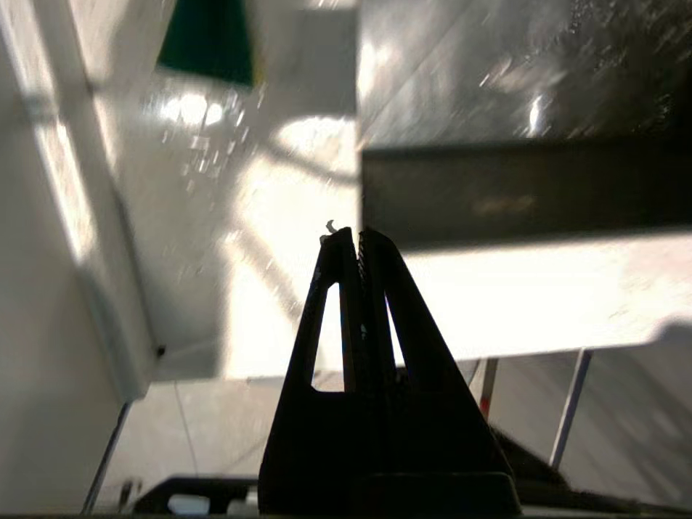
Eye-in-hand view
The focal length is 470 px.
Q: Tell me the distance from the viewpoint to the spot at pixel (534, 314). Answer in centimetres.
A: Close to 37.7 centimetres.
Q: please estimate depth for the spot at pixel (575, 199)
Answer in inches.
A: 15.4 inches.
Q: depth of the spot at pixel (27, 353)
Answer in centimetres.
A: Depth: 23.4 centimetres.
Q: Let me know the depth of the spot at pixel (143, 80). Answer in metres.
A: 0.272 metres.
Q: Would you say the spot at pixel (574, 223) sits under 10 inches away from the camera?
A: Nope.
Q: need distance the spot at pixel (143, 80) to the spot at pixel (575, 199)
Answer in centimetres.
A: Around 33.0 centimetres, point to point.
